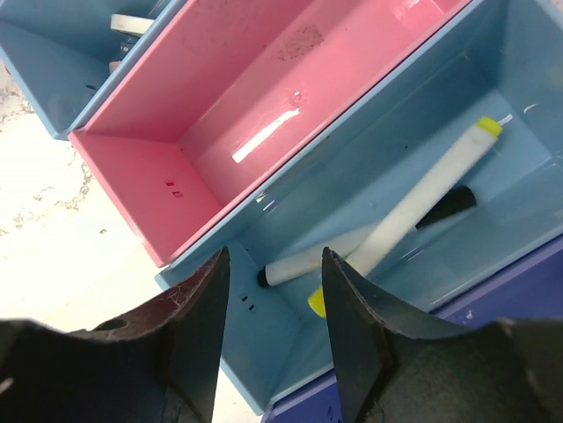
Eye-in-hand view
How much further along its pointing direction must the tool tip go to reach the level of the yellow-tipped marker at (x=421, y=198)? 1.3 inches.
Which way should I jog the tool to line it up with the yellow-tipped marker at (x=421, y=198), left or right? Right.
